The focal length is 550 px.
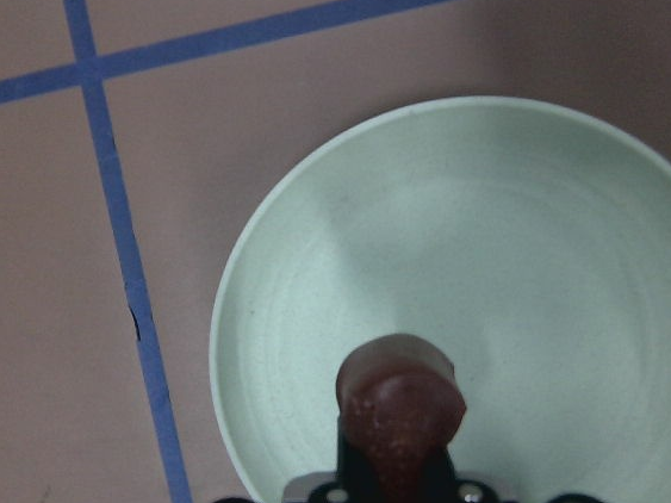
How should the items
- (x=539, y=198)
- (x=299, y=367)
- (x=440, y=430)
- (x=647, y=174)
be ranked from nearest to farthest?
(x=440, y=430)
(x=647, y=174)
(x=539, y=198)
(x=299, y=367)

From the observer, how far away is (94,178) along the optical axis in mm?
266

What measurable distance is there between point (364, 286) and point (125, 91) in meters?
0.14

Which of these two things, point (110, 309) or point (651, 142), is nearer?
point (651, 142)

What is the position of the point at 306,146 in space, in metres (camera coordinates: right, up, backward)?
(-0.013, 0.047, -0.247)

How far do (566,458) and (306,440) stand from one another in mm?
116

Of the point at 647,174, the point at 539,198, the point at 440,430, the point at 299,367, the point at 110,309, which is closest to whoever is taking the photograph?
the point at 440,430

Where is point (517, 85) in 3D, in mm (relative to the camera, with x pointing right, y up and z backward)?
(79, 72, -237)

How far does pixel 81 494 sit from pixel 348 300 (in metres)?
0.18

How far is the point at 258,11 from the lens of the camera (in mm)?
247

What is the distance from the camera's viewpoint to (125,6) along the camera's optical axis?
255mm

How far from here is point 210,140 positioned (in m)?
0.26

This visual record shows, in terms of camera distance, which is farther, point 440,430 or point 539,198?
point 539,198

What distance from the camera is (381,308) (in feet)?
0.80

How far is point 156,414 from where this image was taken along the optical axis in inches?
10.91

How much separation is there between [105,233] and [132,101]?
0.06 metres

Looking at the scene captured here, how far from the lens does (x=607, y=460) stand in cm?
23.7

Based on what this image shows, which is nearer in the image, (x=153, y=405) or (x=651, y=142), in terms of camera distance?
(x=651, y=142)

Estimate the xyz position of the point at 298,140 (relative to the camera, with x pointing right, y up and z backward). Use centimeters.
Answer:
(-1.7, 5.0, -24.8)

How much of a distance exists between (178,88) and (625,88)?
0.20 meters

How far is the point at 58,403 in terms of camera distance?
28.4cm

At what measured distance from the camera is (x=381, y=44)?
0.24 meters

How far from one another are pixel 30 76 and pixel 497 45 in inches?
8.53
